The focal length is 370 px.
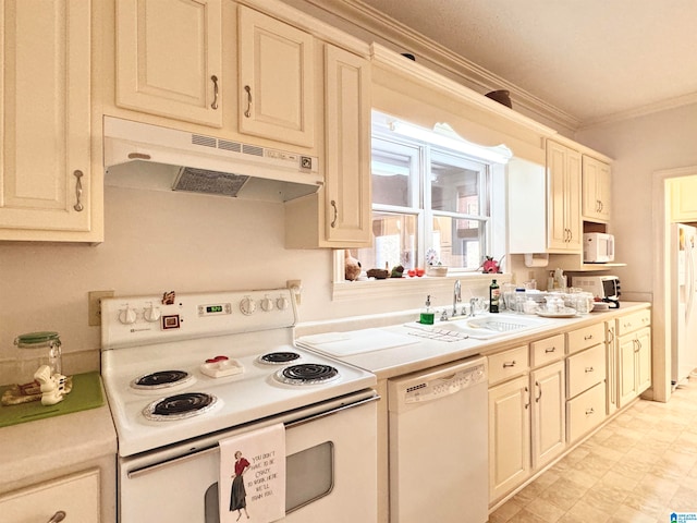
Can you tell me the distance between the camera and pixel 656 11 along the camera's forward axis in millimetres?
2201

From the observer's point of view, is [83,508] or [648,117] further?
[648,117]

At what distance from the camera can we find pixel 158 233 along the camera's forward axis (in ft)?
5.15

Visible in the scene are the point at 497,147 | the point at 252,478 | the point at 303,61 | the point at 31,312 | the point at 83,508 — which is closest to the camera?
the point at 83,508

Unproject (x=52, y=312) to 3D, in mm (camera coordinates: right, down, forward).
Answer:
(-1069, 183, 1353)

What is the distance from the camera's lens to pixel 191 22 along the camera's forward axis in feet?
4.28

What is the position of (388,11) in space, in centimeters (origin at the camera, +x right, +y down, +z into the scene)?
(23, -145, 217)

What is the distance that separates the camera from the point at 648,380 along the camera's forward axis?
11.7 ft

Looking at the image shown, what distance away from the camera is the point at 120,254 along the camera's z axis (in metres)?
1.48

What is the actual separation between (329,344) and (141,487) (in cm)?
101

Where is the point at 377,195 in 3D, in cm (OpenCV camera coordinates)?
(20, -46, 259)

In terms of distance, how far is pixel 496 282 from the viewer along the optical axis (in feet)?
10.1

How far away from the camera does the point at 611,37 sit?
246 centimetres

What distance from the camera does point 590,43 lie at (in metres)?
2.51

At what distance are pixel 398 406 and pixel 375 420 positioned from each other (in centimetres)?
14

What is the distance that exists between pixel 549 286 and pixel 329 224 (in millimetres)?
2678

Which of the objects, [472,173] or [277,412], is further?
[472,173]

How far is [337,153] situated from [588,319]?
217cm

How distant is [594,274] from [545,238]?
4.11 ft

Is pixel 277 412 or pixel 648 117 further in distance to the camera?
pixel 648 117

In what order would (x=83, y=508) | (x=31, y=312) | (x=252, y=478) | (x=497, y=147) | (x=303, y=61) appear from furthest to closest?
(x=497, y=147)
(x=303, y=61)
(x=31, y=312)
(x=252, y=478)
(x=83, y=508)

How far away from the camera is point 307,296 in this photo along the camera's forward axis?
1982mm

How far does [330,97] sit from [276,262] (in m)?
0.81
